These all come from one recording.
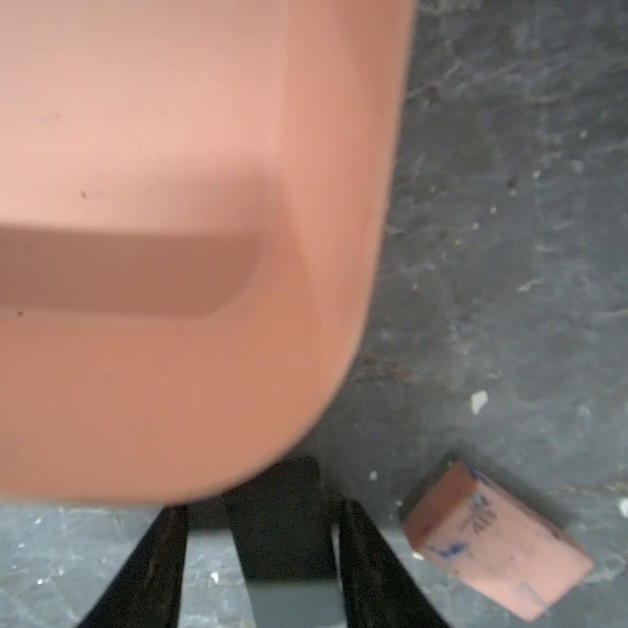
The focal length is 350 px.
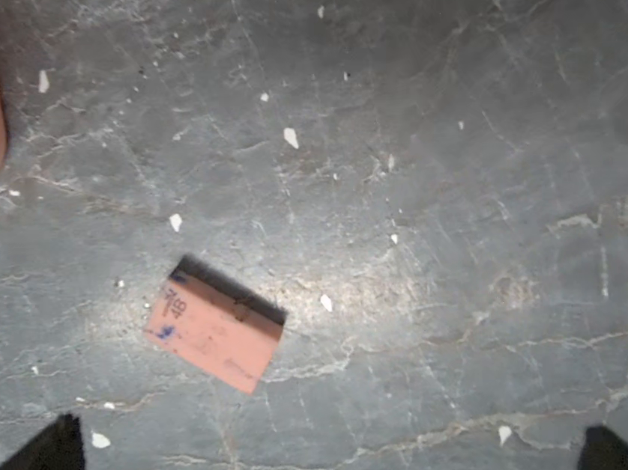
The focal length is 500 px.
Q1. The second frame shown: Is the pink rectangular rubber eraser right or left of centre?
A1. Left.

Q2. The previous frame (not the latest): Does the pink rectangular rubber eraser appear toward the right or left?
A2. Right.

